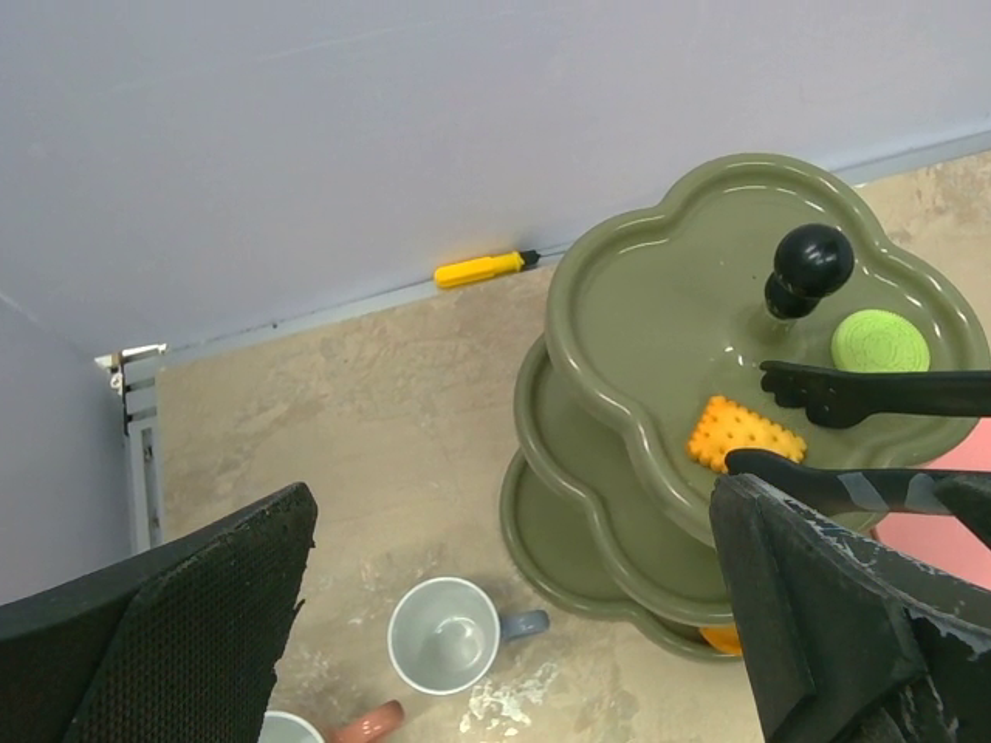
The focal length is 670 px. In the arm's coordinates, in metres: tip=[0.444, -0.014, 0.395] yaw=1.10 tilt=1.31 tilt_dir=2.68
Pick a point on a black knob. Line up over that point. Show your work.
Black knob: pixel (815, 251)
Going straight down, the gripper lands at: (543, 653)
Gap right in the picture ≈ 0.105 m
Gap up in the picture ≈ 0.113 m
Picture right, in the arm's axes = (cos(yaw), sin(yaw)) = (cos(1.10), sin(1.10)) = (0.454, 0.891)
Picture up, in the arm's axes = (-sin(yaw), cos(yaw)) = (-0.891, 0.454)
Move = gap right × picture right + gap up × picture up = 0.105 × (0.454, 0.891) + 0.113 × (-0.891, 0.454) = (-0.053, 0.145) m
New position = tip + move = (0.444, -0.014) + (-0.053, 0.145) = (0.391, 0.131) m
Distance to move = √((-0.053)² + 0.145²) = 0.154 m
Lined up to begin with (within 0.02 m)? 0.154 ≥ 0.02, so no
